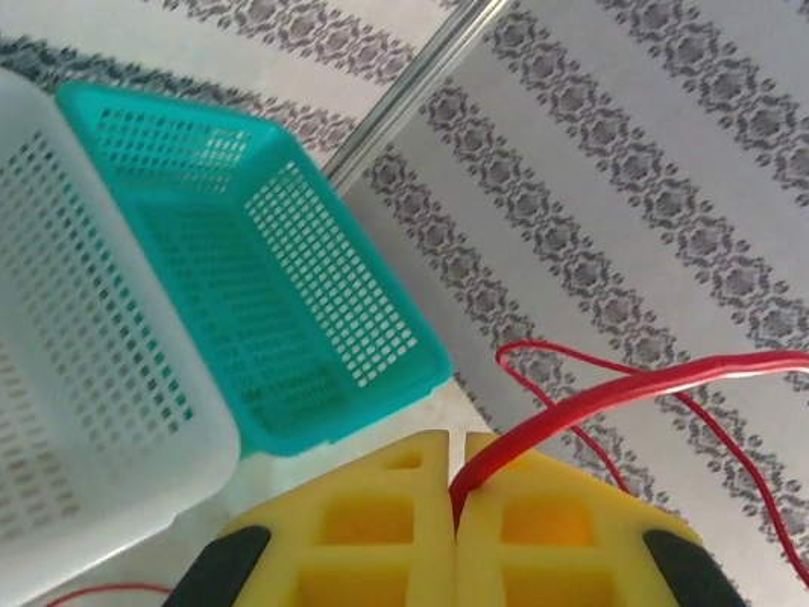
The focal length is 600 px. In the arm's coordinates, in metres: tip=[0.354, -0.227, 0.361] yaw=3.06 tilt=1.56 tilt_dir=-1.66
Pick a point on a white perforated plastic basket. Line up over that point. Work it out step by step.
White perforated plastic basket: at (107, 433)
Where the gripper would land: (454, 465)
Error right in the image ≈ -0.028 m
Error up in the image ≈ 0.215 m
Image right, in the arm's axes = (cos(yaw), sin(yaw)) = (cos(3.06), sin(3.06)) = (-0.997, 0.082)
Image up, in the arm's axes = (-sin(yaw), cos(yaw)) = (-0.082, -0.997)
Move = error right × image right + error up × image up = -0.028 × (-0.997, 0.082) + 0.215 × (-0.082, -0.997) = (0.010, -0.217) m
Goal = tip + move = (0.354, -0.227) + (0.010, -0.217) = (0.364, -0.444) m
Distance to move = √(0.010² + (-0.217)²) = 0.217 m
Lined up before the move (within 0.02 m)? 0.217 ≥ 0.02, so no
